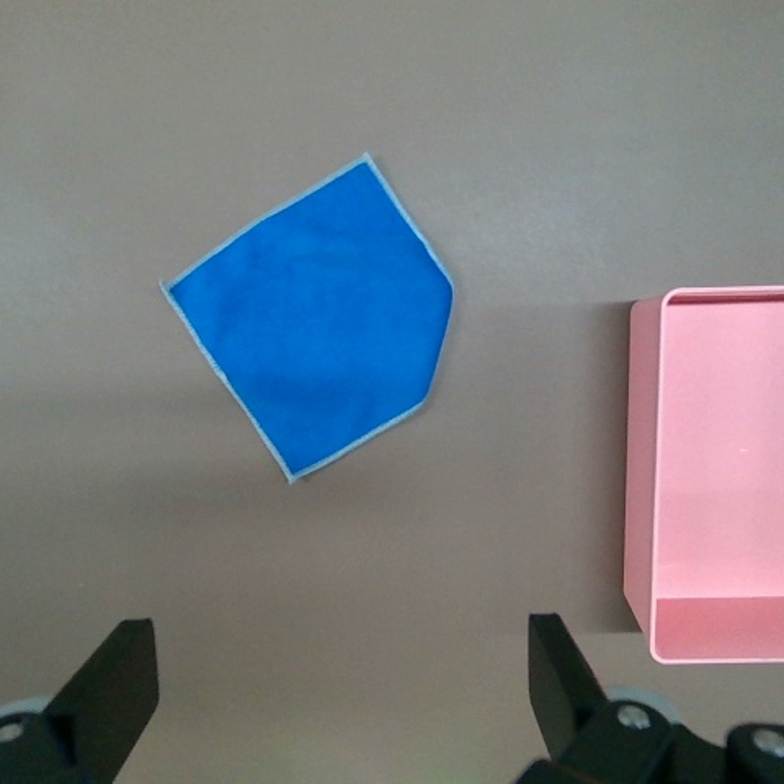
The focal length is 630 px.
The blue cloth near (316, 311): how wide in centimetres?
From the image, the width of the blue cloth near (316, 311) is estimated at 23.9 cm.

What's the range from the camera to the pink bin near (766, 554) in centimetres?
The estimated depth of the pink bin near (766, 554) from the camera is 62.7 cm.

From where this photo was taken, how far away is the blue cloth near (316, 311) in centimetres?
The camera is separated from the blue cloth near (316, 311) by 61.2 cm.

How far apart, point to point, are the blue cloth near (316, 311) and the pink bin near (766, 554) in centimetres?
Straight-line distance, the blue cloth near (316, 311) to the pink bin near (766, 554): 50.9 cm.

